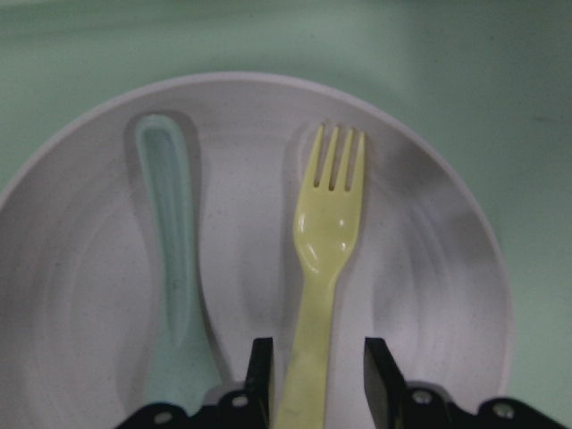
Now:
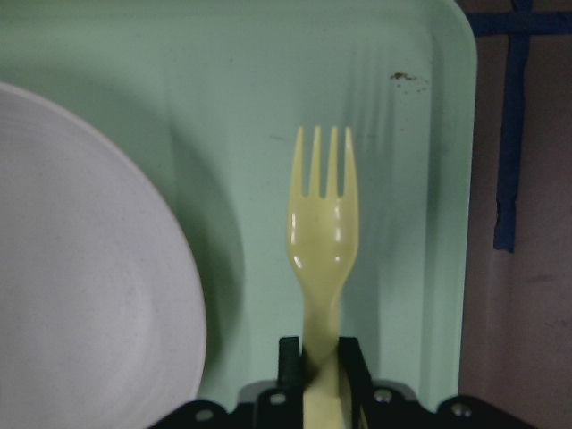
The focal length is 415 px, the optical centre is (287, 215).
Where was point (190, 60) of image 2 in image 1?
[462, 40]
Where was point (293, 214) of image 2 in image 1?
moved
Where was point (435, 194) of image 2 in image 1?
out of view
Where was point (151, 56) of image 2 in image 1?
[422, 39]
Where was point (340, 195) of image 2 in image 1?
moved
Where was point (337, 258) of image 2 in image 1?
moved
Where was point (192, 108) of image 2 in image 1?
[463, 91]
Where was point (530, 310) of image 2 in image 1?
out of view
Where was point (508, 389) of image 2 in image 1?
out of view
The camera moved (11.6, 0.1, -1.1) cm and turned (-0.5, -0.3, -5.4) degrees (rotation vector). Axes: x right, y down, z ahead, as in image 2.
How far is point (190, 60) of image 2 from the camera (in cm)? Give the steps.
Match in image 1: (462, 40)
Lens distortion: small
Corrected for the turn = (462, 40) rotated by (0.5, 0.3, 5.4) degrees = (481, 53)
Disparity in x = 481 − 190 = 291 px
Pixels from centre = 481 − 287 = 194 px
Depth = (focal length × move right − pixels from centre × move ahead) ÷ disparity = (415 × 11.6 − 194 × (-1.1)) ÷ 291 = (4814 − (-213.4)) ÷ 291 = 5027.4 ÷ 291 = 17.3 cm
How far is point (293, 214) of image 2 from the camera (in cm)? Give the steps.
Match in image 1: it moved, so can't triangulate
Depth ≈ 15.6 cm
